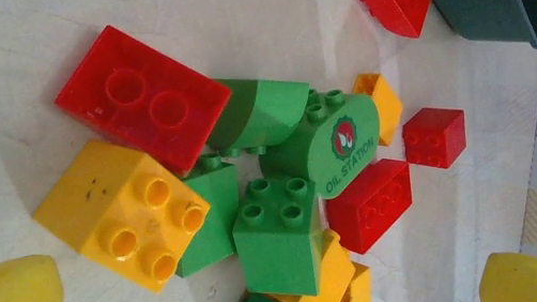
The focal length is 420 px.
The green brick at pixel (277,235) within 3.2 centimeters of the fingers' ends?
No

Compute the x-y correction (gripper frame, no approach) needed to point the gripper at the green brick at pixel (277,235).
Right by 0.4 centimeters and down by 4.0 centimeters

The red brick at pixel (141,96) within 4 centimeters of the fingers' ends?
No

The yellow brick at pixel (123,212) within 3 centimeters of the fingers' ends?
No

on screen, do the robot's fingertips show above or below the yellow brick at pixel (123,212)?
Below

